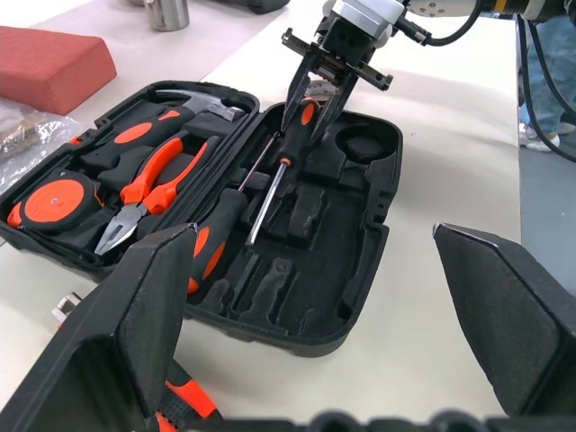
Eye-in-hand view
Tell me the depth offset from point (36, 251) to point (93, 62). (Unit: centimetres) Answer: Point (93, 62) sits 17.4 cm further back.
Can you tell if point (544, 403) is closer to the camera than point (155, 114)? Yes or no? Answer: Yes.
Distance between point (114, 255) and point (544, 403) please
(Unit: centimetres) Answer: I get 25.3 cm.
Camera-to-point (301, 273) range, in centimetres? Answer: Its depth is about 25.3 cm.
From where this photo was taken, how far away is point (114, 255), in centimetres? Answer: It's about 25.2 cm away.
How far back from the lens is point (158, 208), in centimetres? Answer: Roughly 27.9 cm.
